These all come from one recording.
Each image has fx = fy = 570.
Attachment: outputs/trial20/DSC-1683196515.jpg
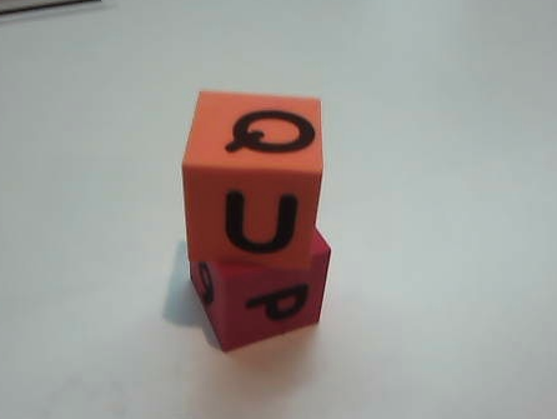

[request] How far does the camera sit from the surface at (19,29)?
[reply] 19.8 inches
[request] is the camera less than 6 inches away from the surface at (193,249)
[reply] nope
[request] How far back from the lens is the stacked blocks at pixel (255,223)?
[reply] 8.8 inches
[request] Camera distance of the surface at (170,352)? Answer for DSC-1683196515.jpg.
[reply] 10.4 inches
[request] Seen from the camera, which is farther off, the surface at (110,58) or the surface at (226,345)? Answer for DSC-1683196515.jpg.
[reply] the surface at (110,58)
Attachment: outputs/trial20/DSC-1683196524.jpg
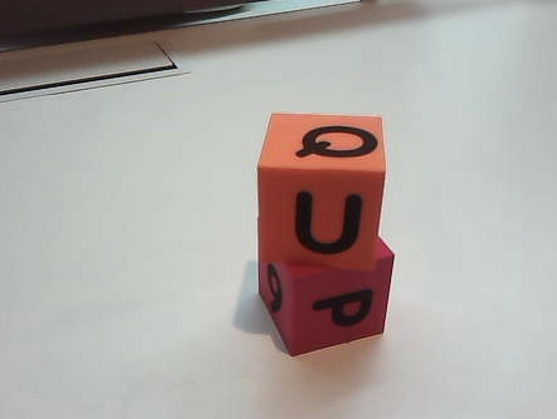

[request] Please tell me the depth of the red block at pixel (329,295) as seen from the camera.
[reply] 10.4 inches
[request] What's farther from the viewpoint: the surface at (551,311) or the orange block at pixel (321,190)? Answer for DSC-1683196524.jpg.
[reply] the surface at (551,311)
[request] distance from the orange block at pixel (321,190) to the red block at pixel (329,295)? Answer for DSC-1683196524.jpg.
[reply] 2.2 inches
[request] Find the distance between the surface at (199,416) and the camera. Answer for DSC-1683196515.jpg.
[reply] 9.5 inches
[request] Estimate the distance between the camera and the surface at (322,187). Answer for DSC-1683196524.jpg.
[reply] 9.2 inches
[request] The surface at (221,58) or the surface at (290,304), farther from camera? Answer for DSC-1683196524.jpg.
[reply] the surface at (221,58)
